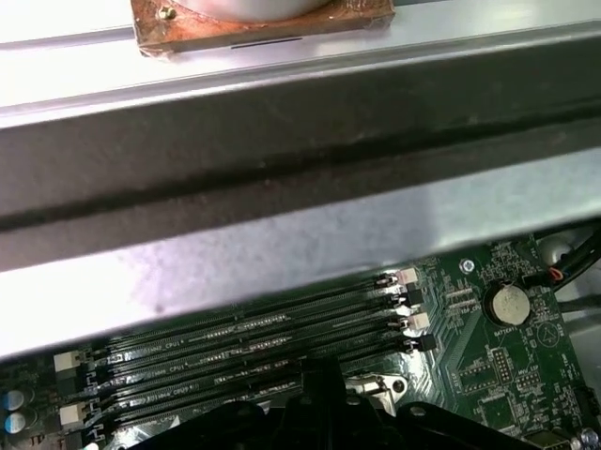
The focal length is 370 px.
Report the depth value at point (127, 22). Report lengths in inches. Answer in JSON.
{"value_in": 8.6}
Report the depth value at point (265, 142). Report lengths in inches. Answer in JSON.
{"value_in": 1.3}
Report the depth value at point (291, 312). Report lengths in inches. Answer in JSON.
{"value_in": 6.9}
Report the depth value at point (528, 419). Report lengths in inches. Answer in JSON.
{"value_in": 7.1}
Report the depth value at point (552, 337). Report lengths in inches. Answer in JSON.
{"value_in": 7.5}
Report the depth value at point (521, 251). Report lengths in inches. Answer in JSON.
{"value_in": 7.7}
